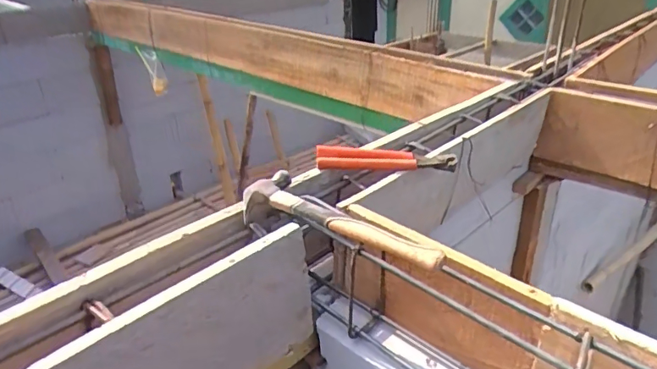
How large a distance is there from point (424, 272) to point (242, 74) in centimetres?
152.8

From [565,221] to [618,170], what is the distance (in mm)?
664

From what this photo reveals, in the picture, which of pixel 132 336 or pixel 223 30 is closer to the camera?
pixel 132 336

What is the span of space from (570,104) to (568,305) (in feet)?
2.664

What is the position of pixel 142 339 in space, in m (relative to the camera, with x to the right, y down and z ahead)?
(-0.181, 0.151, 0.474)

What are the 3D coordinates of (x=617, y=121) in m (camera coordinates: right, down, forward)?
(0.652, -0.142, 1.098)

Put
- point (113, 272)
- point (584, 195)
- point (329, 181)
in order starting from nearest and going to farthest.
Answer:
point (113, 272), point (329, 181), point (584, 195)

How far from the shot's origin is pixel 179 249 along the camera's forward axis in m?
0.594

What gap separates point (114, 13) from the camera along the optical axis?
2240 millimetres

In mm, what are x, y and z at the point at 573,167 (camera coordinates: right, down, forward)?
(609, -43, 1209)

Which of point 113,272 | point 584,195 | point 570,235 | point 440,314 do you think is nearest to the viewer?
point 113,272

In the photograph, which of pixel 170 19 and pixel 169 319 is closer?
pixel 169 319

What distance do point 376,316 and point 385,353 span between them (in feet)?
0.197

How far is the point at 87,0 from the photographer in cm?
238.6

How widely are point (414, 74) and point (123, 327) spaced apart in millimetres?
1187

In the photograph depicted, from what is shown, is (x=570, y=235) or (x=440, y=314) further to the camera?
(x=570, y=235)

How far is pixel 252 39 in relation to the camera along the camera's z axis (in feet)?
5.627

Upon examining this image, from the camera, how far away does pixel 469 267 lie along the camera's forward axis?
55.6 cm

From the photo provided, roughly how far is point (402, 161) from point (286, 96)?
3.546 ft

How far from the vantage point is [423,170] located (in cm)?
78.8

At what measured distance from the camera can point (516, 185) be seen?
1237 millimetres

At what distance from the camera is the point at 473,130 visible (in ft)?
3.093

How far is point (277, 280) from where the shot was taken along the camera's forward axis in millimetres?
584
